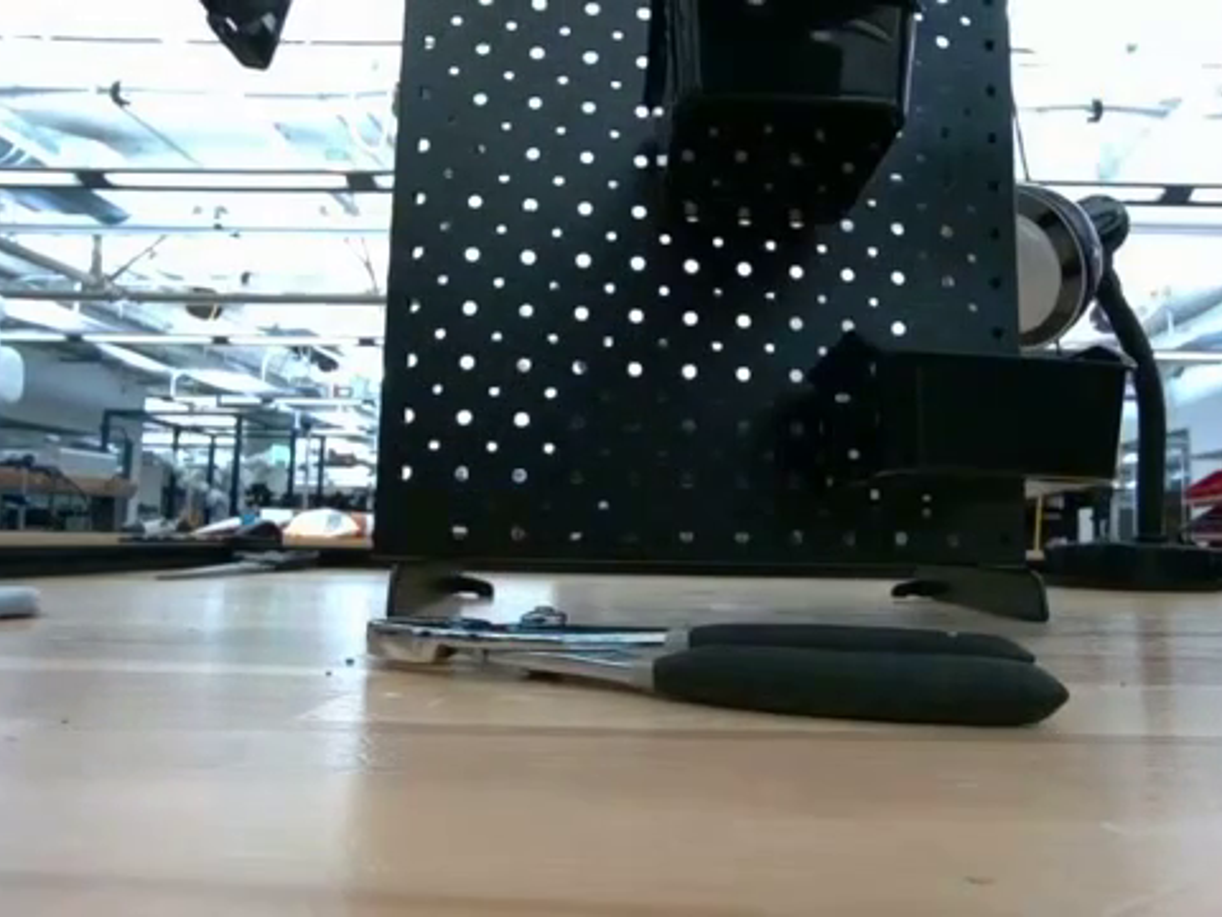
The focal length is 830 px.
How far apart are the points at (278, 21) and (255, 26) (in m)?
0.01
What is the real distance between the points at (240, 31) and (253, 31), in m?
0.03
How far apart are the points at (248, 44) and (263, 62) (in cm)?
1.6
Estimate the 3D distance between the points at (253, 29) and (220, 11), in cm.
2.6
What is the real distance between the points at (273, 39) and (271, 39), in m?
0.001
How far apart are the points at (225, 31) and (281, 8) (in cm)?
4.5
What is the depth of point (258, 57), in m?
0.47
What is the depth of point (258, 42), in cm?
48.6
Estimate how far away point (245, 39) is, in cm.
46.2
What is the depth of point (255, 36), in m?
0.49
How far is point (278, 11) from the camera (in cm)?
48.7
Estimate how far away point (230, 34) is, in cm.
45.8
